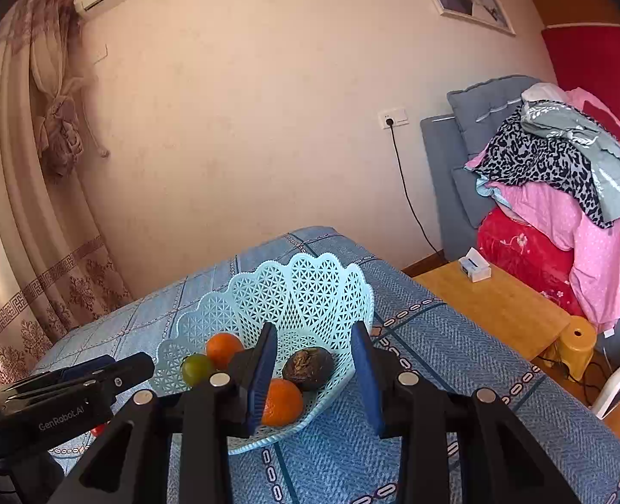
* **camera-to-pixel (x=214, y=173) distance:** 42.8 inches
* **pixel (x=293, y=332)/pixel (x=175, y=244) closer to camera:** pixel (x=293, y=332)
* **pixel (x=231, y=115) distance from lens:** 40.5 inches
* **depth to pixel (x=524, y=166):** 33.7 inches
